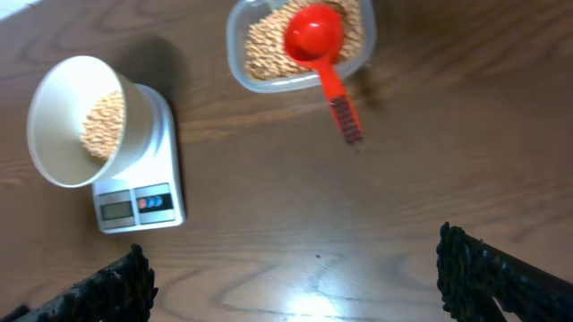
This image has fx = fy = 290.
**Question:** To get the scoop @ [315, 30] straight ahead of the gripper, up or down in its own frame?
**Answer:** Shift up.

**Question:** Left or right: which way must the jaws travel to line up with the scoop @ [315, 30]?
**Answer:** right

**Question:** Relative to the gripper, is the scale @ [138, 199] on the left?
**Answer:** yes

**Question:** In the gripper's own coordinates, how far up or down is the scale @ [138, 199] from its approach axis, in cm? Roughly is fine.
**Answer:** Move the gripper 16 cm down.

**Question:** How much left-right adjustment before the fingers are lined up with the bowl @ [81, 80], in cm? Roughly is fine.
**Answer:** 28 cm to the left.

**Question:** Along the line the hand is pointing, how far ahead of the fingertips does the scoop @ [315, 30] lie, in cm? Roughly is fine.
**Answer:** Still 28 cm.

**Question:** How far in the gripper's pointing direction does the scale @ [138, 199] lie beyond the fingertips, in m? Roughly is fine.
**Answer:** 0.29 m in the pointing direction.

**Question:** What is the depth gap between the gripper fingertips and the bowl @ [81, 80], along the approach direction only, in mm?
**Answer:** That'd be 334 mm.

